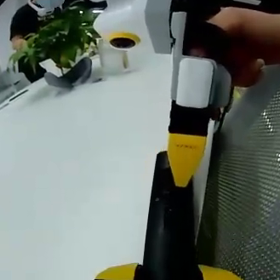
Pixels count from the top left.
**Straight-line distance, the remote seen at 166,237 to the surface at 185,71? Roughly is fine.**
around 11 centimetres

**Let me know the depth of the remote seen at 166,237. Roughly is fine.**
around 10 centimetres

**i need the depth for the white tabletop seen at 33,195
Roughly is fine.**
around 20 centimetres

**depth of the surface at 185,71
Roughly is fine.**
around 10 centimetres

**The surface at 238,52 vs the surface at 127,234: is the first one nearer the camera?**
yep

**Compared with the surface at 114,119, is the surface at 96,83 closer to the camera?**
nope

**Which is nearest the camera out of the surface at 209,83 and the surface at 203,279?**
the surface at 203,279

